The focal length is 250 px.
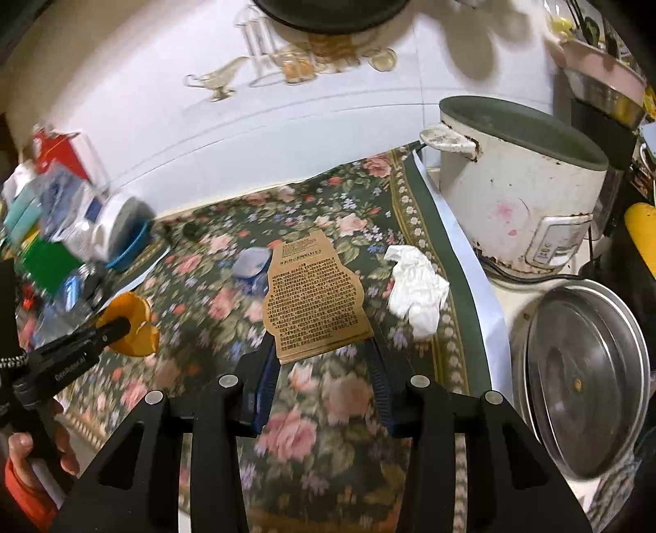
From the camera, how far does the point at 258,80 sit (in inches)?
12.60

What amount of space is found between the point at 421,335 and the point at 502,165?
0.639ft

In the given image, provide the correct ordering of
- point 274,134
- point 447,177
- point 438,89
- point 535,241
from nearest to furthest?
point 535,241
point 447,177
point 438,89
point 274,134

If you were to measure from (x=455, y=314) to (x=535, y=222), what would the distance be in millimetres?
140

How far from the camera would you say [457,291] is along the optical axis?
27.0 centimetres

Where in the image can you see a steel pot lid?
(582, 386)

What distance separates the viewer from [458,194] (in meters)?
0.257

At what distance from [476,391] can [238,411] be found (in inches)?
9.46

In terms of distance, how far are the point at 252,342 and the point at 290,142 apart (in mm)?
340

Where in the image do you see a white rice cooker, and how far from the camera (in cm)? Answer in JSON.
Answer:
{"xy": [517, 197], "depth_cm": 18.0}

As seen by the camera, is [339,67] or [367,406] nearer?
[367,406]

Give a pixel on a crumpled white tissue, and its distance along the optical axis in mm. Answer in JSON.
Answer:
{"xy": [416, 287], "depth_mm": 261}

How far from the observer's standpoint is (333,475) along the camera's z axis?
180 mm

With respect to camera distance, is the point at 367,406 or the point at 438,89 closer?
the point at 367,406

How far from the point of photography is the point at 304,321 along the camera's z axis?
0.109 m

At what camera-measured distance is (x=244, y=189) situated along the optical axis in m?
0.491

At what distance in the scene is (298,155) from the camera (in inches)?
16.81

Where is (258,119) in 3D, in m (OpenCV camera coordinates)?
(-0.110, -0.266, 0.377)

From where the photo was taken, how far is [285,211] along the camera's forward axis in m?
0.479

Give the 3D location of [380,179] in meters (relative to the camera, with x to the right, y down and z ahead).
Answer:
(0.107, -0.164, 0.422)
